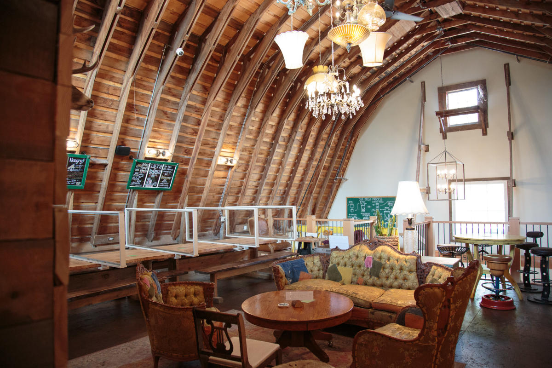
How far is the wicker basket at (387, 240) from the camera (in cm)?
532.0
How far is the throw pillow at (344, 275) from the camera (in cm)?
453.5
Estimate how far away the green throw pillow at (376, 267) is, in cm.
437.1
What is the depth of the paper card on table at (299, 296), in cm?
348.4
